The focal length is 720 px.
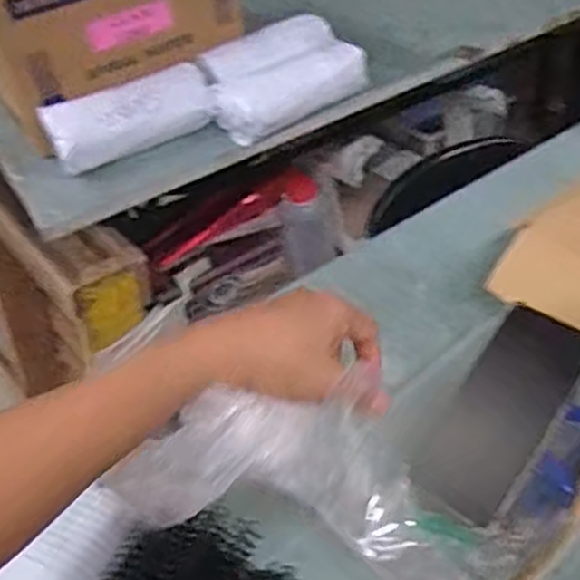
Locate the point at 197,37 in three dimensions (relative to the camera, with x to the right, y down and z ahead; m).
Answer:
(-0.172, -0.470, 1.325)

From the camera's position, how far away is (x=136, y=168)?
49.71 inches

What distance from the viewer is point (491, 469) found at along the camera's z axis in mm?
531

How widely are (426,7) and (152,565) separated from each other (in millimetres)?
2000

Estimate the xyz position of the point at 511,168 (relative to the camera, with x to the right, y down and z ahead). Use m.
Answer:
(0.262, -0.144, 0.833)

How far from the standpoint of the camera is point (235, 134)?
122.2 centimetres

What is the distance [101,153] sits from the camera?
1240 mm

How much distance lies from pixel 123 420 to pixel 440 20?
80.21 inches

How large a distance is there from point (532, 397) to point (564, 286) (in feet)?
0.371

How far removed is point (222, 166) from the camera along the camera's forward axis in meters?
1.207

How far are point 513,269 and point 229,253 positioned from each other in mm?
1237

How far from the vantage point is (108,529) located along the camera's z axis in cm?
48.2

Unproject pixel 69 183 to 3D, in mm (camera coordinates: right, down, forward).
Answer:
(-380, -185, 1251)

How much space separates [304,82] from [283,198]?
0.588m

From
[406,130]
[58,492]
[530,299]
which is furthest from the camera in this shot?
[406,130]

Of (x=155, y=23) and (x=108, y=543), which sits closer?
(x=108, y=543)

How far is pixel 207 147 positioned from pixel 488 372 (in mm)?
819

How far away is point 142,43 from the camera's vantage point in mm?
1306

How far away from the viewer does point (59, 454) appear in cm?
35.4

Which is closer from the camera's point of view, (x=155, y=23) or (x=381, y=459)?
(x=381, y=459)

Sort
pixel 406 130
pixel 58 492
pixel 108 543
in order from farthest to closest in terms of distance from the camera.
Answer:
pixel 406 130 > pixel 108 543 > pixel 58 492

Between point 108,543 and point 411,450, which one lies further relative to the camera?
point 411,450

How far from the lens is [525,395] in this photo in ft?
1.779
